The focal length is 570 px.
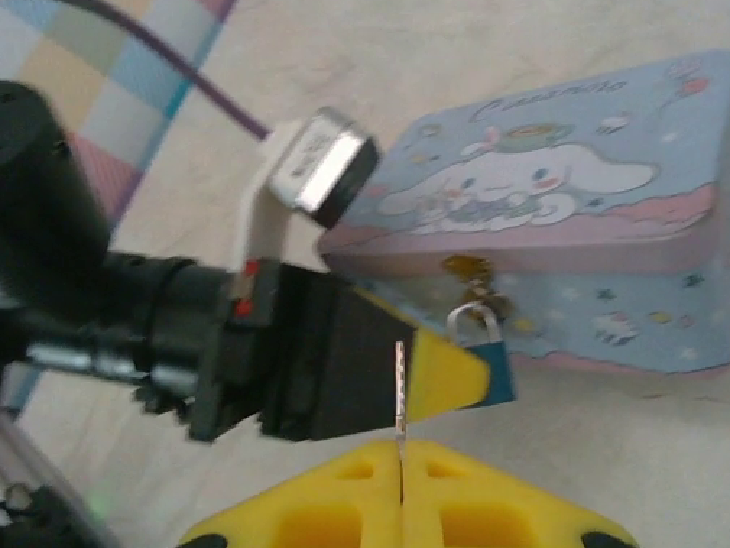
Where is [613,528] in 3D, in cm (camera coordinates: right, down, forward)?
(2.8, 2.9, 6.4)

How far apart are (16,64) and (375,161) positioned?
654 mm

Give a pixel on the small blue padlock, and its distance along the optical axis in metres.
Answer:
(496,369), 0.228 metres

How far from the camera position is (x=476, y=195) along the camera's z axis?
0.803ft

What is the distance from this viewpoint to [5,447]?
67.3cm

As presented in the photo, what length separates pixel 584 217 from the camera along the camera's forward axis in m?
0.199

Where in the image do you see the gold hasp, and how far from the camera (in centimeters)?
(467, 272), 23.1 centimeters

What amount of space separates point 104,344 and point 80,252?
1.60 inches

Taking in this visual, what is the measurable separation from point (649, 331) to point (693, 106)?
9.0cm

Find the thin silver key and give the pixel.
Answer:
[399, 388]

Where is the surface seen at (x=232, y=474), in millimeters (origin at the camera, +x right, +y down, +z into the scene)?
(-97, 147, 425)

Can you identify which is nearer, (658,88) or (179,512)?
(658,88)

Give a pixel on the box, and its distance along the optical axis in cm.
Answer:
(616, 301), 20.4 cm

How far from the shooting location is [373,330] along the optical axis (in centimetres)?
21.3

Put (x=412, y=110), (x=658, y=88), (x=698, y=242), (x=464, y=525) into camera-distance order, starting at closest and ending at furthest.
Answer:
(x=464, y=525) < (x=698, y=242) < (x=658, y=88) < (x=412, y=110)

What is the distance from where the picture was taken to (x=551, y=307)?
8.81 inches

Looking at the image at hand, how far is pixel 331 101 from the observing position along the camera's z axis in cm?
53.9

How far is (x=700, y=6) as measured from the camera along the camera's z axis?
1.078 ft

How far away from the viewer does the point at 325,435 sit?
0.213m

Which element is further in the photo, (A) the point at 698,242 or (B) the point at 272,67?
(B) the point at 272,67

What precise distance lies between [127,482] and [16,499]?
0.148 m
